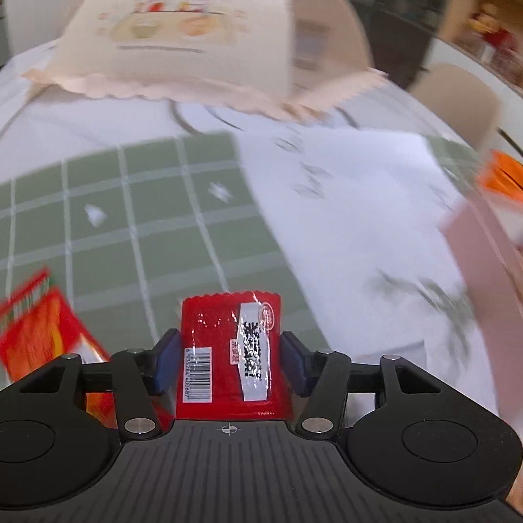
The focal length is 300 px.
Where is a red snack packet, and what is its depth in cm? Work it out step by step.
Position in the image: (223, 334)
Edge pixels: (182, 356), (279, 355)
Size in pixels = √((279 − 182)² + (356 − 355)²) = 97 px
Physical size ≈ 4.1 cm
Depth = focal length × physical size ÷ size in pixels = 300 × 4.1 ÷ 97 = 12.7 cm
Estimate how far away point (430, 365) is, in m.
0.173
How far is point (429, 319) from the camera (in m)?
0.194
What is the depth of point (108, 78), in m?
0.322
